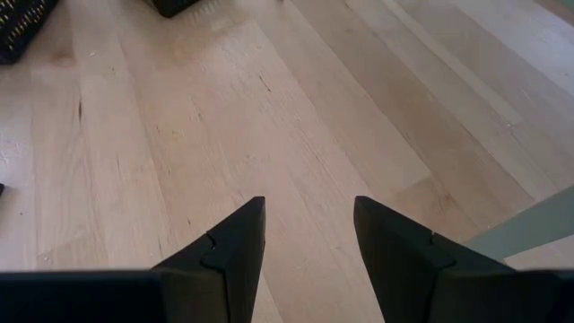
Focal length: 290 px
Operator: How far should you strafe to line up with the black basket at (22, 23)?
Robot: 0.291 m left
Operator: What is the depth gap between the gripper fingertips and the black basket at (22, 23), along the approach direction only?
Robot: approximately 0.243 m
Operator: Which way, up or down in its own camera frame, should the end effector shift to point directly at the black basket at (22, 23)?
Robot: up
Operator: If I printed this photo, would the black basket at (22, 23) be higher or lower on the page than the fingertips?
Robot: higher
